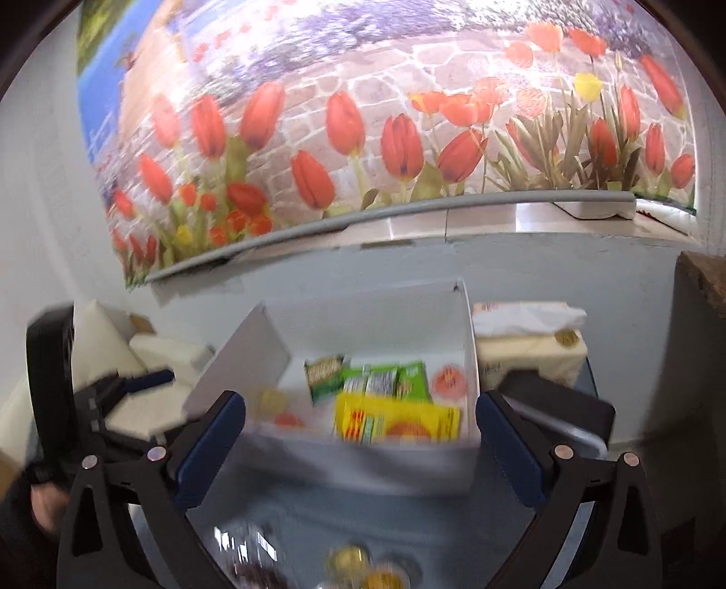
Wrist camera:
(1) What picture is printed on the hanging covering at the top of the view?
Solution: It shows tulips in front of a stone wall.
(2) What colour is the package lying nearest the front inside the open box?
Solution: Mostly yellow
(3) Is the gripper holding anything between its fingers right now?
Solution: No, its fingers are open and there is nothing held between them.
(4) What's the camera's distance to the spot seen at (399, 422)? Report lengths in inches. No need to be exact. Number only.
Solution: 10
